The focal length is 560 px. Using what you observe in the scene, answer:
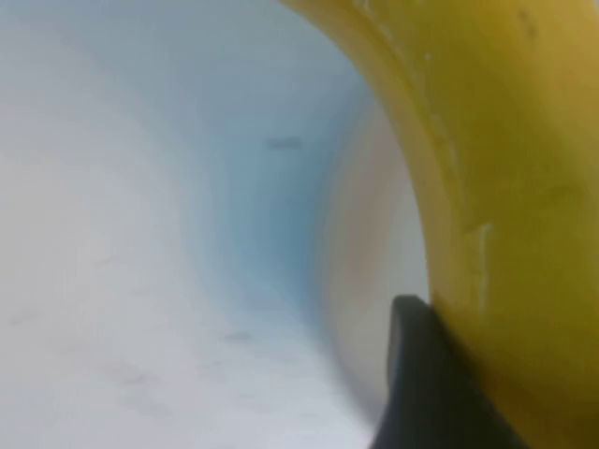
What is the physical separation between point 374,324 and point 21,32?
14.3cm

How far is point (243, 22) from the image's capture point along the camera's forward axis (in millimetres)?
172

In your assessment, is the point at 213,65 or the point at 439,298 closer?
the point at 439,298

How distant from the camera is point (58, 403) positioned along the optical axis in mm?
181

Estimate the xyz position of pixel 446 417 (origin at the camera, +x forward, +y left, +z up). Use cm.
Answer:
(7.2, -2.0, -2.4)

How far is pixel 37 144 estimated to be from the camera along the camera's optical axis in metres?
0.169

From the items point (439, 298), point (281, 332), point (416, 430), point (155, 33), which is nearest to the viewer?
point (416, 430)

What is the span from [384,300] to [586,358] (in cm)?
11.6

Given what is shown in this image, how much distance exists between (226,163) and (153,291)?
0.155ft

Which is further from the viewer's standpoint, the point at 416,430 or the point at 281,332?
the point at 281,332

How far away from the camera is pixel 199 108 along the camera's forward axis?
17.3cm

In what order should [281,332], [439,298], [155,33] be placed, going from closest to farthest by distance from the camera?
[439,298] < [155,33] < [281,332]

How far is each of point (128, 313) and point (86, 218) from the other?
0.108 feet

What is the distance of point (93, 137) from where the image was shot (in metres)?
0.170

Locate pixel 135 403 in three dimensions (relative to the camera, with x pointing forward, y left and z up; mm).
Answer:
(185, 51, -56)

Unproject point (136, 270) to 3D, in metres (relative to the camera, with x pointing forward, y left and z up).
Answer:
(0.178, 0.049, -0.013)

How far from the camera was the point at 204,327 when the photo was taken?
0.184 meters

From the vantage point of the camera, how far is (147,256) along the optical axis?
0.178 m

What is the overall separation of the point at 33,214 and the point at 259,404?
0.311ft

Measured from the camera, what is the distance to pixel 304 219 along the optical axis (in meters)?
0.185

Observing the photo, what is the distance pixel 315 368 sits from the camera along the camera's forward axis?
0.195 m

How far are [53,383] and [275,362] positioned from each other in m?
0.071
